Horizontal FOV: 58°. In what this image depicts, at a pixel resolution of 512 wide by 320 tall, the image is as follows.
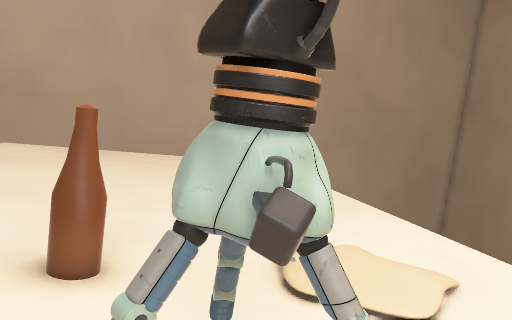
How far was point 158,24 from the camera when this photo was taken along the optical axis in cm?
225.9

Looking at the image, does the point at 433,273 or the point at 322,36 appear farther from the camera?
the point at 433,273

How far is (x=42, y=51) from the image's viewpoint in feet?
6.849

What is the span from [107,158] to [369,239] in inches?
33.45

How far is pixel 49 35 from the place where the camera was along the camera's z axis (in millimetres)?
2088

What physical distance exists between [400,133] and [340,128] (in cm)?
45.0

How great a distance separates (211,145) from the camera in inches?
9.43

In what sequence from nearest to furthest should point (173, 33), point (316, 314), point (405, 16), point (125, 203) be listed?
point (316, 314), point (125, 203), point (173, 33), point (405, 16)

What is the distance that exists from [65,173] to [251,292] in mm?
250

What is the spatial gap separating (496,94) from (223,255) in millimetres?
2982

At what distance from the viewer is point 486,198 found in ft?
9.387

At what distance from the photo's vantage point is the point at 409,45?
284.0 cm

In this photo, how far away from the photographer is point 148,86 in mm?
2289

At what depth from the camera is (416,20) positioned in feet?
9.282

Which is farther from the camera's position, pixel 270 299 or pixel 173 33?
pixel 173 33

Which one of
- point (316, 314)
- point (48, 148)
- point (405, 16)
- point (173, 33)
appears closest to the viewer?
point (316, 314)

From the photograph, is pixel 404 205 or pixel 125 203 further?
pixel 404 205

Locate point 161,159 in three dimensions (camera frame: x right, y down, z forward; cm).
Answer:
(-30.7, -0.2, 149.0)

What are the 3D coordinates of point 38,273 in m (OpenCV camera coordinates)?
(-0.244, 0.127, 0.515)

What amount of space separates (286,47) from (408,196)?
9.817ft

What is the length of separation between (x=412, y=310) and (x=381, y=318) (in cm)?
3.8

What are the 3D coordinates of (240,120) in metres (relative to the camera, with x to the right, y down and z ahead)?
(-0.008, -0.020, 0.235)

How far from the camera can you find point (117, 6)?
85.64 inches
